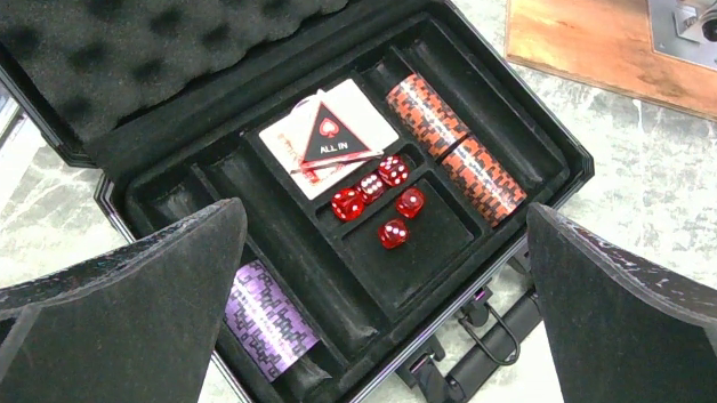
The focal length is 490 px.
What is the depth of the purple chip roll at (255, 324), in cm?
29.1
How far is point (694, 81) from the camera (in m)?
0.544
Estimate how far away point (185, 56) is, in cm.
33.3
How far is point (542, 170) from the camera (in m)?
0.432
